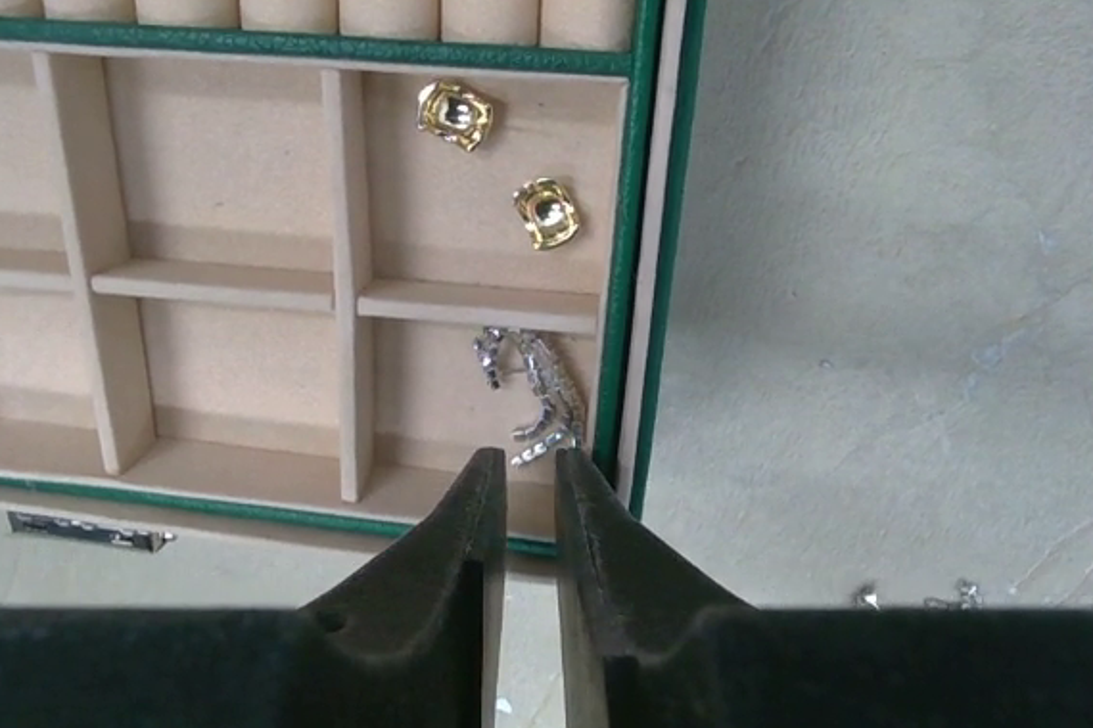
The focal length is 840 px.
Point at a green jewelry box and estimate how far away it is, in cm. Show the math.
Location: (114, 265)
Endpoints: (212, 29), (212, 529)
Apparent size = 529 − 29 = 500 px
Real size ≈ 9.2 cm
Distance = focal length × real size / apparent size = 840 × 9.2 / 500 = 15.5 cm
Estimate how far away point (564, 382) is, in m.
0.16
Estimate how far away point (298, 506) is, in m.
0.16
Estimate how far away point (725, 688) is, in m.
0.04
